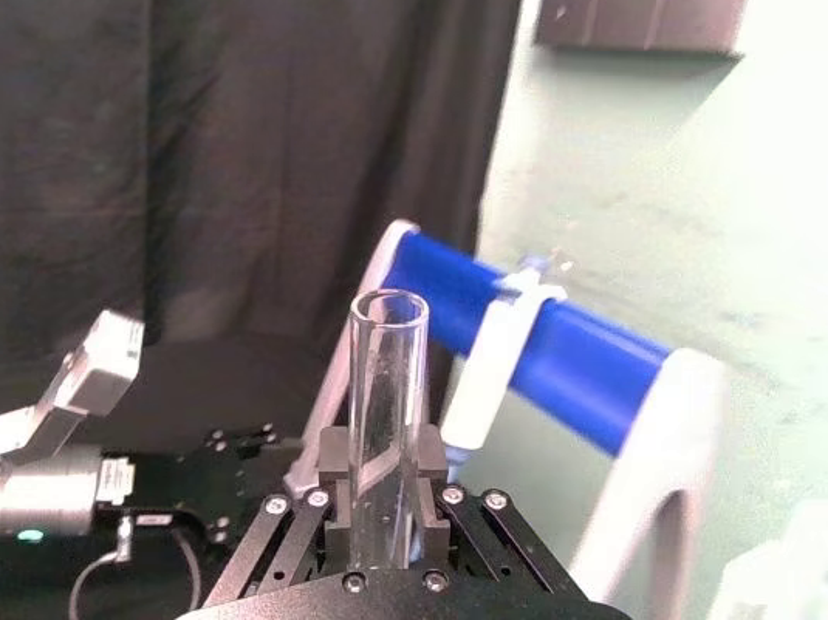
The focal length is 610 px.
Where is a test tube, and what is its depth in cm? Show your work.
Position in the image: (387, 306)
Endpoints: (348, 429), (417, 430)
Apparent size = sqrt((417 - 348)**2 + (430 - 429)**2) = 69 px
Real size ~ 1.5 cm
Depth = focal length * real size / apparent size = 610 * 1.5 / 69 = 13.3 cm
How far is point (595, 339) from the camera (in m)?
0.378
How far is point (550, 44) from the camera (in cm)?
81.1
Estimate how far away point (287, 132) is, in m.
0.823
